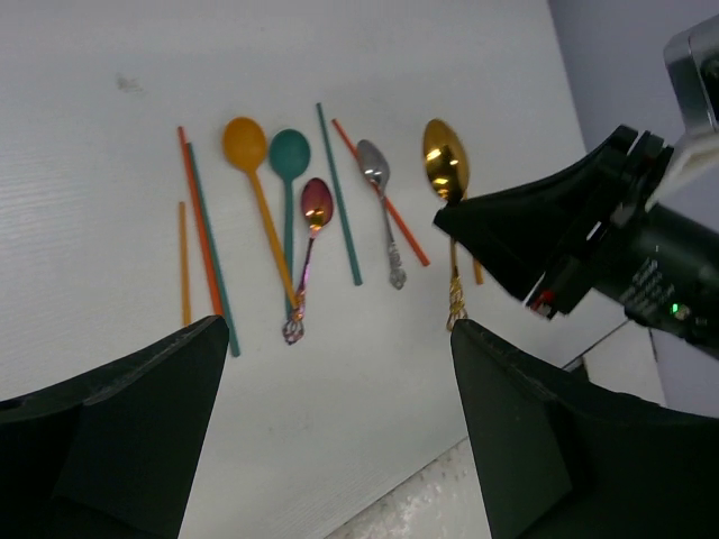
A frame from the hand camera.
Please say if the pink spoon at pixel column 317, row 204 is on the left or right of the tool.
Left
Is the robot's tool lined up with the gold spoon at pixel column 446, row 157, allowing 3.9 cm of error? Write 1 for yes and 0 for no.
0
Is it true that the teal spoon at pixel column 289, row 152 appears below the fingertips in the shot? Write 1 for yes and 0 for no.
0
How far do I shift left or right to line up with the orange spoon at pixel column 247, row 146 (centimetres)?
9.1 cm to the left
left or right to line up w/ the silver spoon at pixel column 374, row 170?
Right
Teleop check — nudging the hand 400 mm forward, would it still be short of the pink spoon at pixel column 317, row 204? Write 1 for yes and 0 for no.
0
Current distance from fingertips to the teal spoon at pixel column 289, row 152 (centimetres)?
29.1 cm
